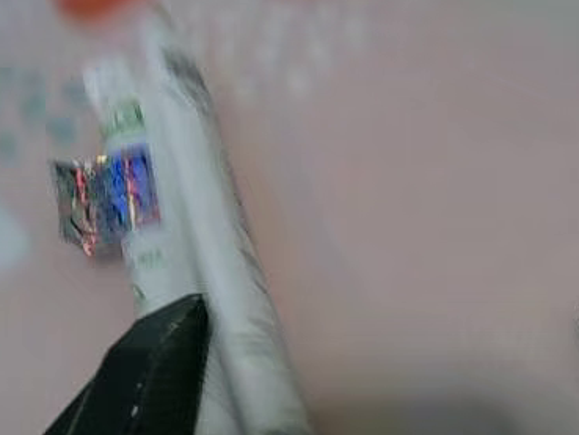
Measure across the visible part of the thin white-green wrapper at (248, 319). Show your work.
Real size ≈ 1.0 cm
Opposite edges: (215, 329), (274, 312)
Size in the image = √((274 - 215)² + (329 - 312)²) = 61 px
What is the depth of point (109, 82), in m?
0.150
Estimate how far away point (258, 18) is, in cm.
18.0
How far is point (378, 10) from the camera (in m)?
0.182
